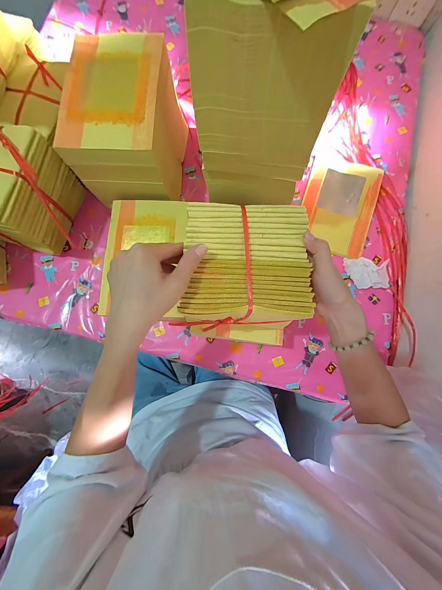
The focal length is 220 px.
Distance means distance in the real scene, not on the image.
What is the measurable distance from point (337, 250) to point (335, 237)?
0.097 ft

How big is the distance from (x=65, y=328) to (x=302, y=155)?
1.743 ft

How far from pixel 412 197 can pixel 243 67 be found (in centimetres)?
52.1

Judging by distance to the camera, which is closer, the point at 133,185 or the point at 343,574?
the point at 343,574

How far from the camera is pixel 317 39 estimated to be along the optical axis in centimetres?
20.2

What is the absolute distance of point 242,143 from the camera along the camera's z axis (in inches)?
12.53

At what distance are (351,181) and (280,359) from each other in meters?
0.45

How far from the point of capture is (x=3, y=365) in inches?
45.14

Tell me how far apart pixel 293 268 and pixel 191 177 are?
384mm

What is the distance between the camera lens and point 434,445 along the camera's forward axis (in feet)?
1.05

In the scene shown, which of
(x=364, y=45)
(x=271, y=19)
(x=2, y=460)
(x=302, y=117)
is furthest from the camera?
(x=2, y=460)

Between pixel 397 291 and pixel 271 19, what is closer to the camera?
pixel 271 19

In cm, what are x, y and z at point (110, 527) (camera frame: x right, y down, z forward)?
(-11.5, 24.1, 23.2)

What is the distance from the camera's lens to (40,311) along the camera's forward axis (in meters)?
0.47

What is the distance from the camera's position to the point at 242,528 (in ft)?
0.65

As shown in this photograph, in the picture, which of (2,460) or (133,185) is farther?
(2,460)

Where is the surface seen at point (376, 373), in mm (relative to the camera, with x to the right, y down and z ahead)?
(220, 110, 317)

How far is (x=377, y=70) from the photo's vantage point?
0.58 metres

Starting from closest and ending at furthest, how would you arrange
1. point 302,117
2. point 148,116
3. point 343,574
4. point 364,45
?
point 343,574, point 302,117, point 148,116, point 364,45

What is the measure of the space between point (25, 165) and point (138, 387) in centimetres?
54.4

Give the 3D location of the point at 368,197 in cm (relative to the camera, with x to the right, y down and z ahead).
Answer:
(34.1, -22.6, 51.8)

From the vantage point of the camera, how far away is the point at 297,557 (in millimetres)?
178

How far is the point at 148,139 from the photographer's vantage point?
35.7cm
